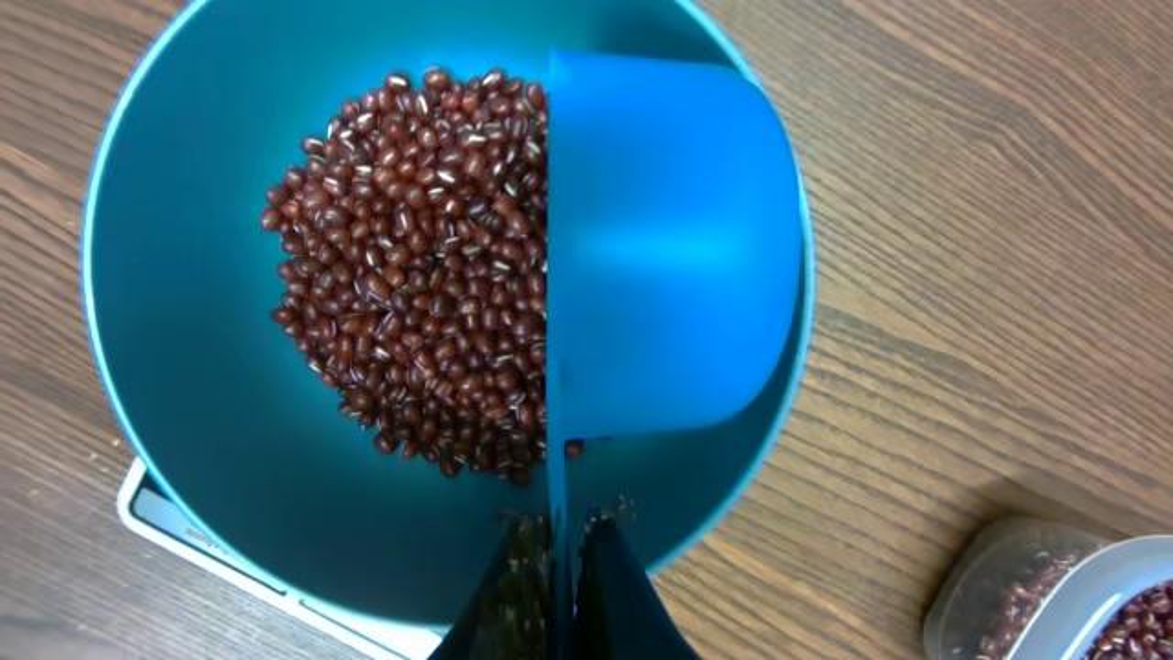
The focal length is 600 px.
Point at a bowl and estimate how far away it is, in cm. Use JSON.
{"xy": [184, 367], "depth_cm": 15.2}
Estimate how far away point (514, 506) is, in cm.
18.6
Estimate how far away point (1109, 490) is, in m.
0.263
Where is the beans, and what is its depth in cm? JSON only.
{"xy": [413, 275], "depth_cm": 17.9}
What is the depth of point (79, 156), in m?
0.224
